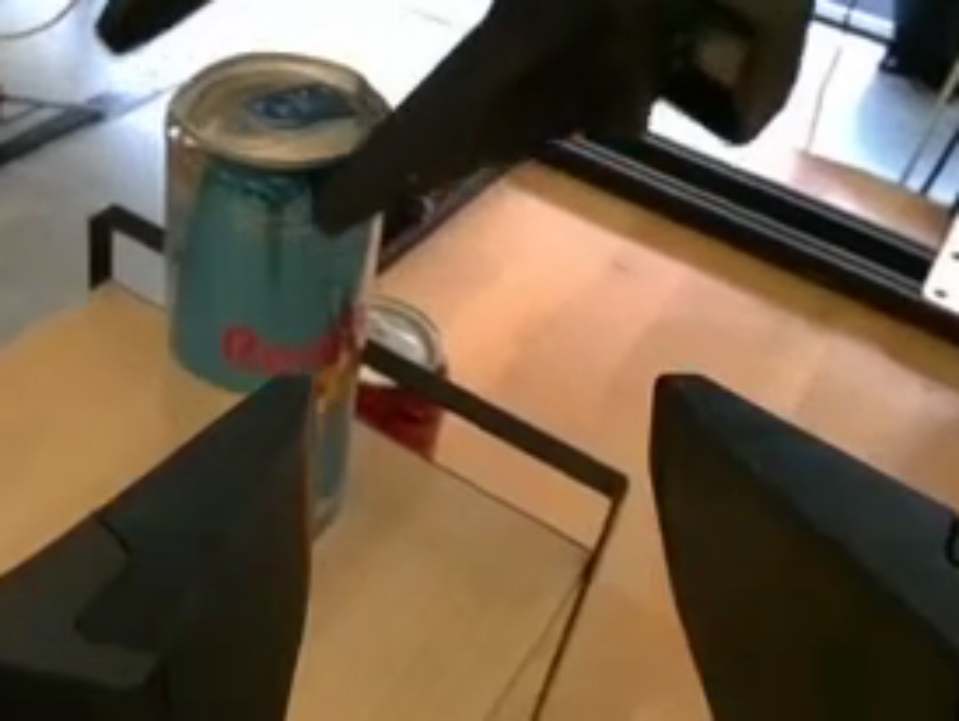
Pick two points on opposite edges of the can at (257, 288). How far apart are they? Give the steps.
Actual size: about 4.7 cm
Endpoints: (170, 282), (362, 297)
Size in the image = sqrt((362 - 170)^2 + (297 - 282)^2) = 193 px
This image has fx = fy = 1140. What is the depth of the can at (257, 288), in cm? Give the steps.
Depth = focal length * actual size / size in the image = 1140 * 4.7 / 193 = 27.8 cm
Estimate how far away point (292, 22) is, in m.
2.948
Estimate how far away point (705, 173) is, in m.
0.815
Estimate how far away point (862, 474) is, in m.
0.081
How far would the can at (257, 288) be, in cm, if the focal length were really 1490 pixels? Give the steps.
Depth = focal length * actual size / size in the image = 1490 * 4.7 / 193 = 36.3 cm
